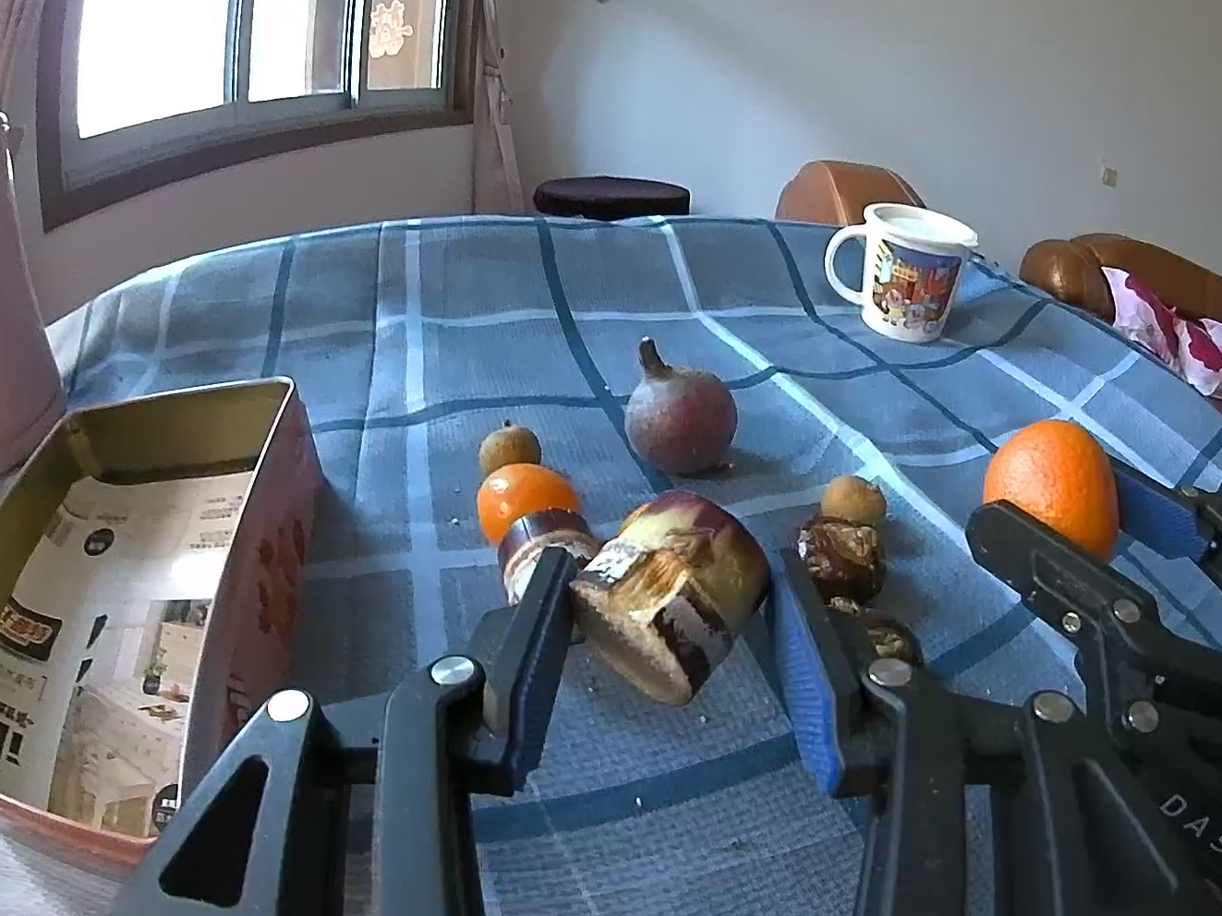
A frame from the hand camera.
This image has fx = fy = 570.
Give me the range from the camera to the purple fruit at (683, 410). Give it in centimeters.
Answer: 23.4 cm
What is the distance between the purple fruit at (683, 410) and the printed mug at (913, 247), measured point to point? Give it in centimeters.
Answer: 26.5 cm
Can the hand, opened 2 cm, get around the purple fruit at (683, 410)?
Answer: no
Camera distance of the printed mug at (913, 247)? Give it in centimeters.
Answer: 38.5 cm
